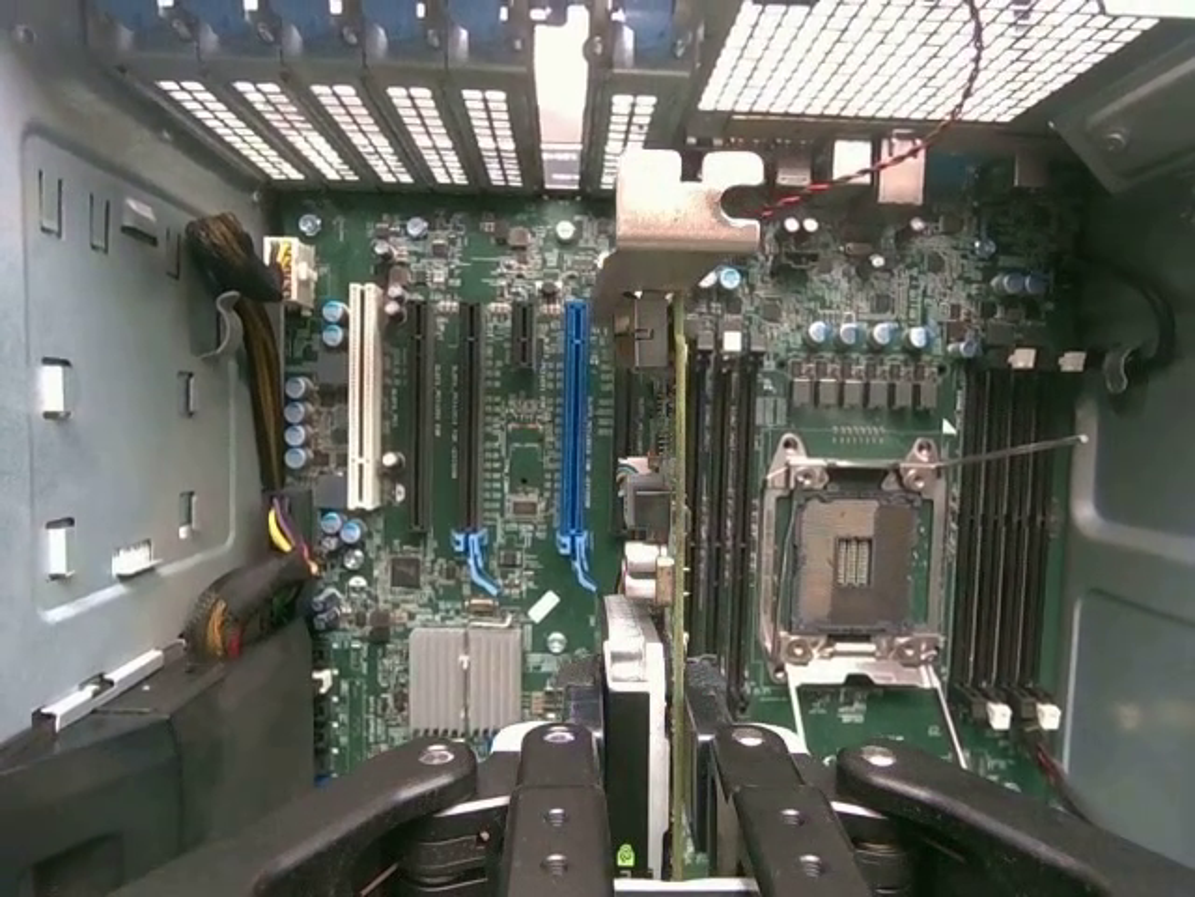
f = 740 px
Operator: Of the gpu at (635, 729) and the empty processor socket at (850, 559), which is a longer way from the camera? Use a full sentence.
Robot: Out of the gpu at (635, 729) and the empty processor socket at (850, 559), the one further from the camera is the empty processor socket.
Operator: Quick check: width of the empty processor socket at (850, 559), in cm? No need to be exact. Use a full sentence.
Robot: The span of the empty processor socket at (850, 559) from edge to edge is 5 cm.
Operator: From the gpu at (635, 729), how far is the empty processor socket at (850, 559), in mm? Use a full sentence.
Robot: The estimated distance from the empty processor socket at (850, 559) to the gpu at (635, 729) is 192 mm.
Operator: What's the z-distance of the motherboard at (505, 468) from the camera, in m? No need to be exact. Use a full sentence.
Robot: In this image, the depth of the motherboard at (505, 468) is roughly 0.29 m.
